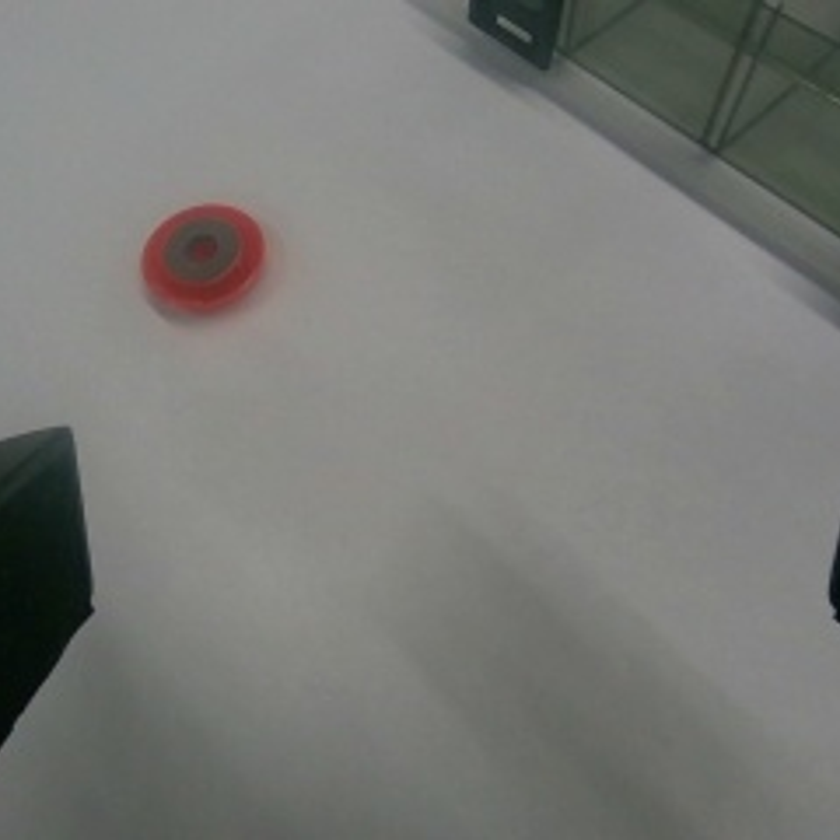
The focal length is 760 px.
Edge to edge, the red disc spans 2.8cm.
